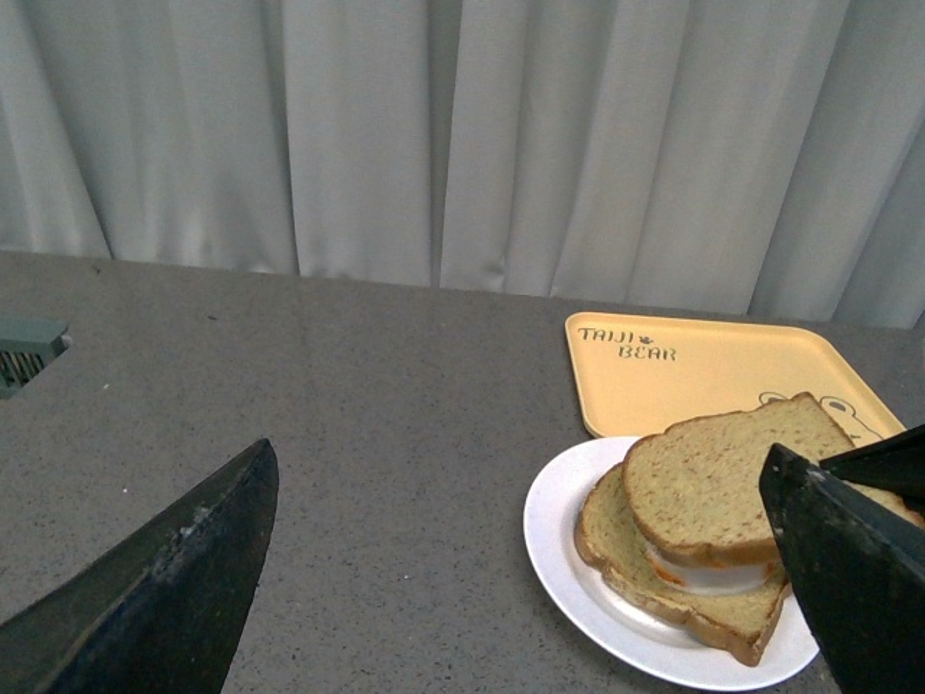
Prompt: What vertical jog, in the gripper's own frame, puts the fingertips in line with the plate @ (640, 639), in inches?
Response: down by 9.8

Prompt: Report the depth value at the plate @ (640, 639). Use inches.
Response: 13.3

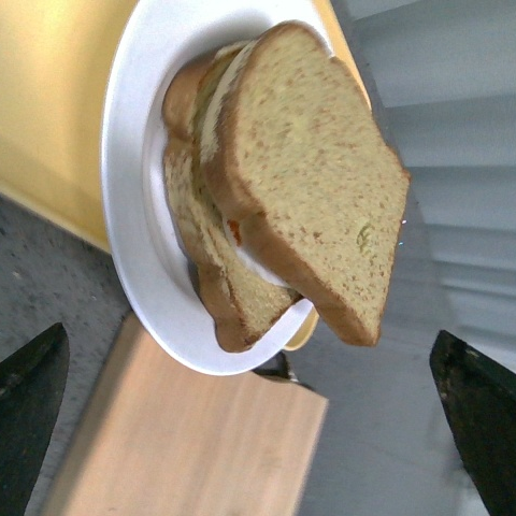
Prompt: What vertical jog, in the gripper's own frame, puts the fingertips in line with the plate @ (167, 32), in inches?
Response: up by 2.4

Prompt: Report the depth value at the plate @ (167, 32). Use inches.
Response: 6.1

